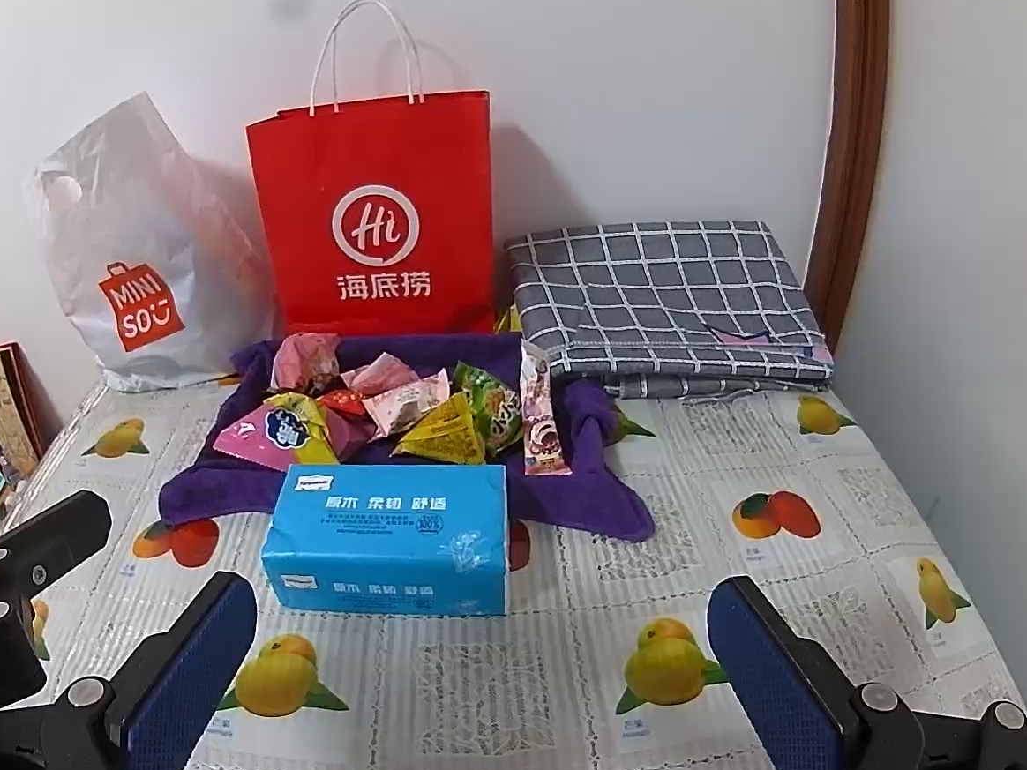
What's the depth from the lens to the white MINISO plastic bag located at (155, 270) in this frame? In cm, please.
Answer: The white MINISO plastic bag located at (155, 270) sits about 46.1cm away.
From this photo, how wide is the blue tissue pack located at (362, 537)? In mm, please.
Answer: That'd be about 100mm.
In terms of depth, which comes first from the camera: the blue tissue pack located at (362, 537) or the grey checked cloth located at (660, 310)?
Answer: The blue tissue pack.
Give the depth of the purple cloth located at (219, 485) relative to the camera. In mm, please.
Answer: 399mm from the camera.
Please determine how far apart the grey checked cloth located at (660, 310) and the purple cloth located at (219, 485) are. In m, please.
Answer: I get 0.463m.
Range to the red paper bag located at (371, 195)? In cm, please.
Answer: About 47.1cm from the camera.
